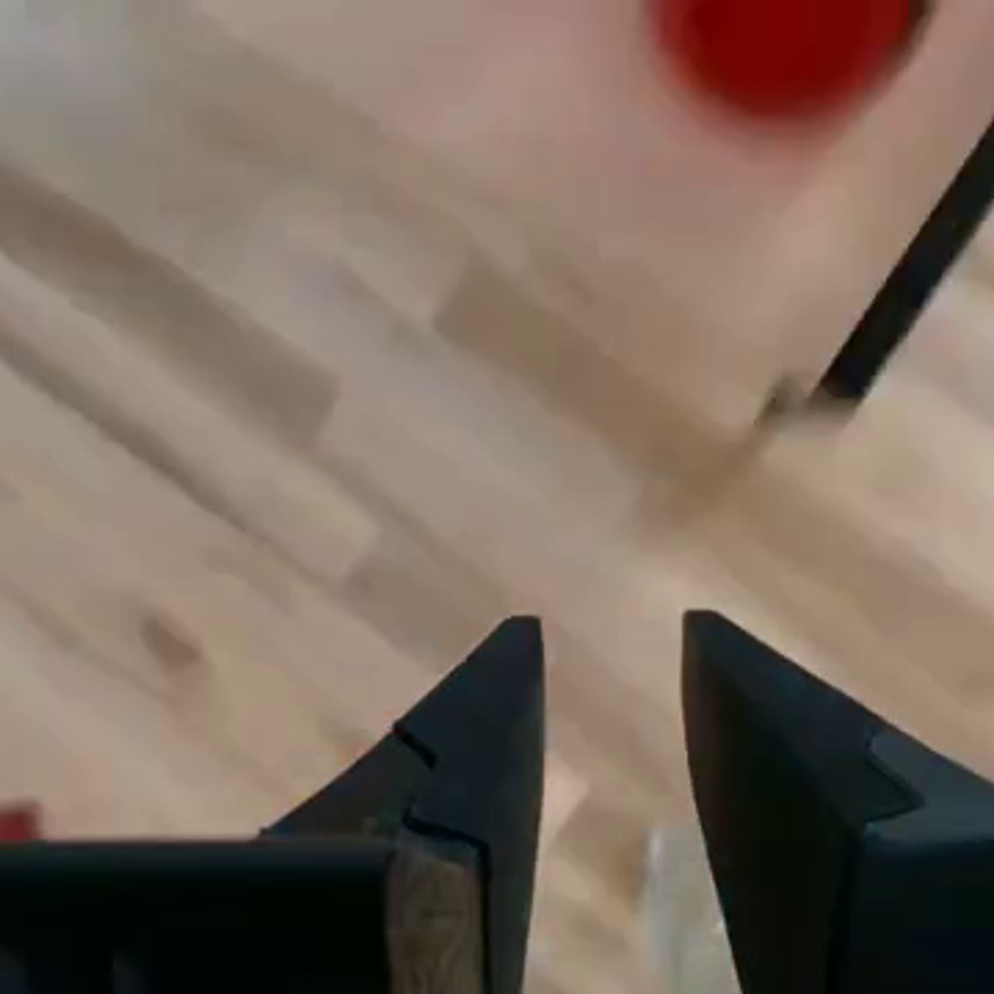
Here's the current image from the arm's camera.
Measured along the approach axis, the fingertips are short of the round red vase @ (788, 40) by 13.3 cm.
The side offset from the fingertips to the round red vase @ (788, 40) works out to 4.9 cm right.
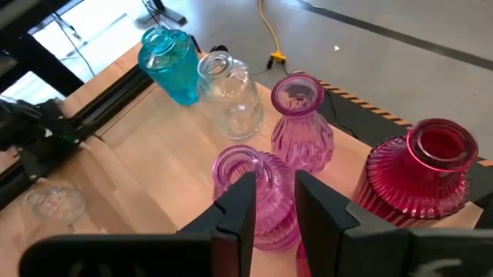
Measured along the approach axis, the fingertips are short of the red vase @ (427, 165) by 1.4 cm.
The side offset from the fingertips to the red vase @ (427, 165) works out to 7.7 cm right.
